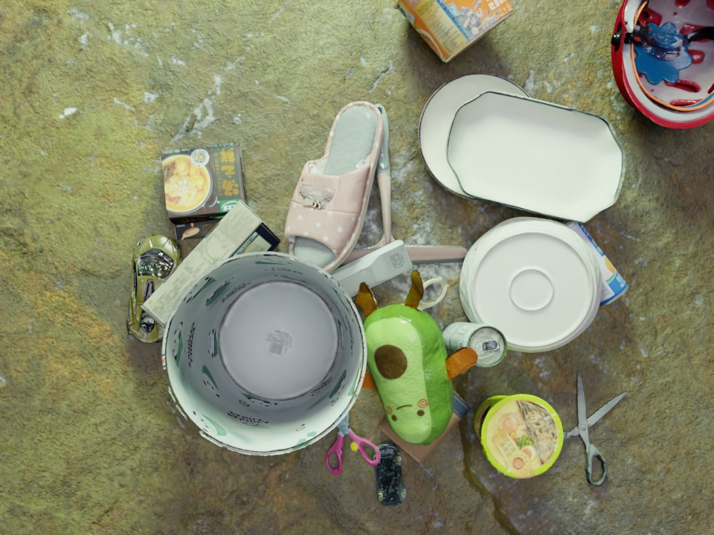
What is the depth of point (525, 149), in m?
0.978
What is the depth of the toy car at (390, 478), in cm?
100.0
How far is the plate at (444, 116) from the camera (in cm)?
102.9
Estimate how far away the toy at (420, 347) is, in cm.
93.3
